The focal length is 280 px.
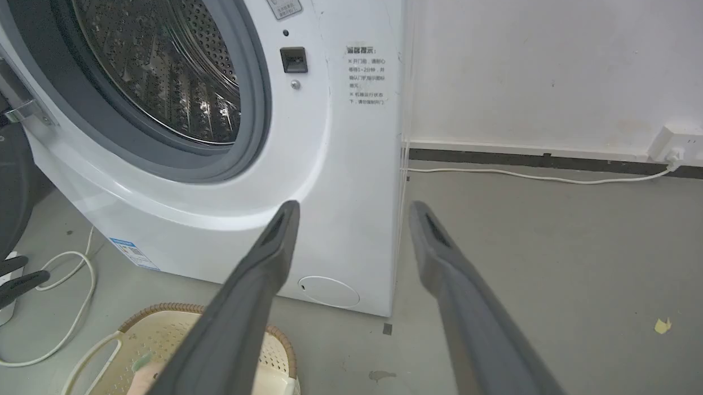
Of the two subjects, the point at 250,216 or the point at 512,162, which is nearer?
the point at 250,216

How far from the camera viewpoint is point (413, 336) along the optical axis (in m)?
0.520

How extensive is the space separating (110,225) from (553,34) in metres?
1.018

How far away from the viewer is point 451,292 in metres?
0.073

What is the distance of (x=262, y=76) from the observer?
0.264 metres

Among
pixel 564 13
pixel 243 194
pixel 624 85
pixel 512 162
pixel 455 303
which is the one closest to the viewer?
pixel 455 303

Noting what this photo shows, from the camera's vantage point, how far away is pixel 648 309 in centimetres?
50.7

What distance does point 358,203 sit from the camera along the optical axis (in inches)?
12.56

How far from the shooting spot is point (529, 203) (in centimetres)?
72.3

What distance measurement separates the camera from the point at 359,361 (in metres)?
0.497

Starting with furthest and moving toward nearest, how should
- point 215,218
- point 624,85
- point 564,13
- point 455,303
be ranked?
point 624,85 → point 564,13 → point 215,218 → point 455,303

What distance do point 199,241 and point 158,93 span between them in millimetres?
266

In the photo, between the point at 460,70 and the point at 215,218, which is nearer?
the point at 215,218

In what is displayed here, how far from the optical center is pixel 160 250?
545 mm

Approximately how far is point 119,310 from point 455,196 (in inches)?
34.18

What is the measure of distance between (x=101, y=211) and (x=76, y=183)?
69 mm

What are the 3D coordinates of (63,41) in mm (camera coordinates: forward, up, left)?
(337, 209, 386)

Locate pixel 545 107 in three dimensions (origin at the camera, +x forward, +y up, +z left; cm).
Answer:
(70.4, 23.2, -50.1)

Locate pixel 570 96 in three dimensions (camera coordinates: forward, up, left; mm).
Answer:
(671, 252, -544)

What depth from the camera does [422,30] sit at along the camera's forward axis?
0.644 metres

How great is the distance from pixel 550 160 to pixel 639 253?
1.012 feet

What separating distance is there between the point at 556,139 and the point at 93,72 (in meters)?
1.010

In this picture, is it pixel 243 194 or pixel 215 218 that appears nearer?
pixel 243 194
